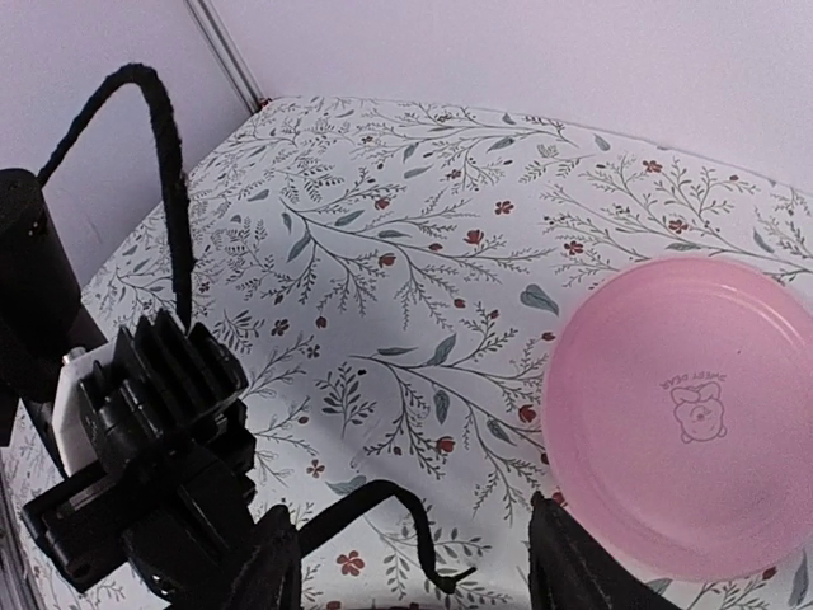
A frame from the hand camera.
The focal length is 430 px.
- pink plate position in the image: (x=686, y=420)
